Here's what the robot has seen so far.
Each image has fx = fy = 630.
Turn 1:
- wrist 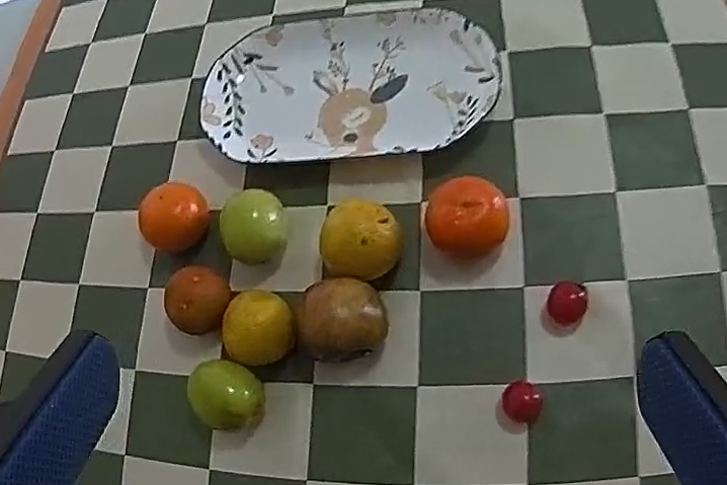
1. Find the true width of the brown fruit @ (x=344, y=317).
Roughly 2.6 in.
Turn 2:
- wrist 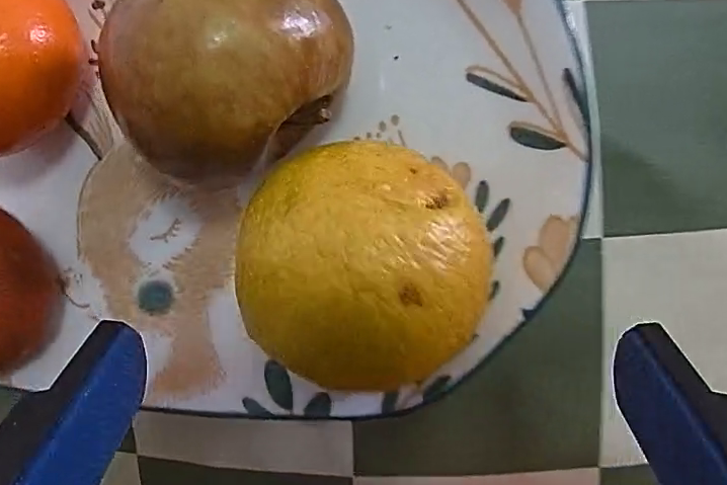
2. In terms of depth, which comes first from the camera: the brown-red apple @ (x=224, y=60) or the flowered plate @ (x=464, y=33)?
The brown-red apple.
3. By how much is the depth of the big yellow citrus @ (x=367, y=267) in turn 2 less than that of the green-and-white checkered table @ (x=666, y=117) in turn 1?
14.9 in.
